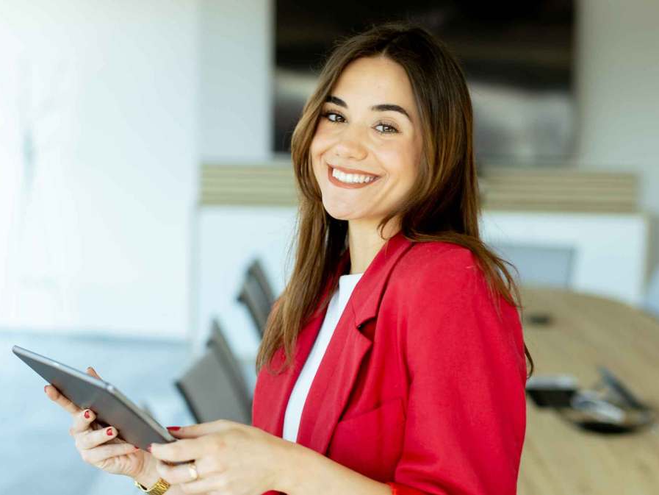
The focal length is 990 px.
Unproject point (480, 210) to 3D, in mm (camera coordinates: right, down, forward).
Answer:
(228, -56, 1501)

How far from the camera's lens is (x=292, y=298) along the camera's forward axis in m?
1.67

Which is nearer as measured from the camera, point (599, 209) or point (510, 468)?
point (510, 468)

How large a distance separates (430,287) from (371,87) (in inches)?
13.9

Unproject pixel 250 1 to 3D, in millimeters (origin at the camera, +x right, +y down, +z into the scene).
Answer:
(-555, -1715, 6947)

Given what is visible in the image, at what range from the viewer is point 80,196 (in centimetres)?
706

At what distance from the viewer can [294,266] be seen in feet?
5.75

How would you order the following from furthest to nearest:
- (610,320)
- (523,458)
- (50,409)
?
(50,409)
(610,320)
(523,458)

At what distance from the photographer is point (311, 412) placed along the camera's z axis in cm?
143

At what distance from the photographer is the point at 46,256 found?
7158mm

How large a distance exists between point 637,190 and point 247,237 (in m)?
2.67

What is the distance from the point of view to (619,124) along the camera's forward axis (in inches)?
275

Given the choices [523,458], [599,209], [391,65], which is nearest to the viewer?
[391,65]

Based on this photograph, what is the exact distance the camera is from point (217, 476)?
118cm

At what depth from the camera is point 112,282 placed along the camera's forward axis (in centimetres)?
718

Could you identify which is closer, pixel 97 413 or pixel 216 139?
pixel 97 413

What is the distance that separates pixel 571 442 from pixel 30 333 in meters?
5.40

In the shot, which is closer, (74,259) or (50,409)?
(50,409)

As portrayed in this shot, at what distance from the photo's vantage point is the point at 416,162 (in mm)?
1466

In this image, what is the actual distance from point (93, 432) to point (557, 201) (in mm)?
5798

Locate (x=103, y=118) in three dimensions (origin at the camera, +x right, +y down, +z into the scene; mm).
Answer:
(-1589, -906, 7004)

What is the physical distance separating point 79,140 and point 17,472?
10.2ft

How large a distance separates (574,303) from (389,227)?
11.2ft
